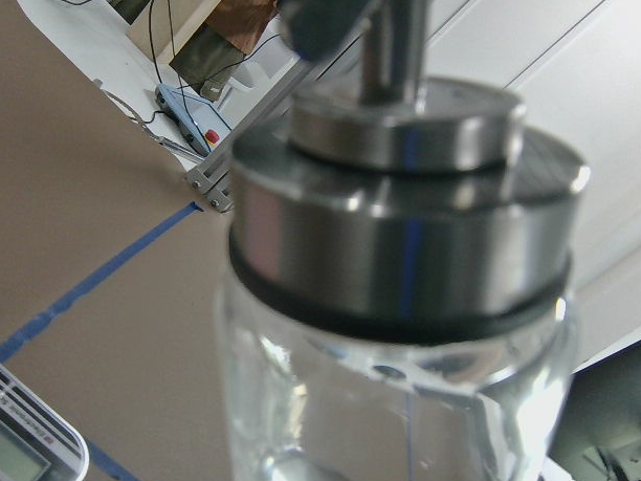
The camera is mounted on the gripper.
The distance from the camera to point (44, 290) is 34 centimeters.
Relative to the camera, point (88, 182) sits at a depth of 46 centimeters.
Seen from the camera, of point (579, 370) and point (93, 111) the further one is point (579, 370).
Point (141, 269) sits 44 centimeters from the camera.
The segment joining point (537, 57) and point (141, 269) has a length of 219 centimeters.
The camera depth at point (537, 57) is 213 centimeters.
Measured in 3D, the distance from point (146, 413) to point (44, 290) is 11 centimeters.
The direct distance between point (88, 182) and point (579, 370) works out to 77 centimeters.
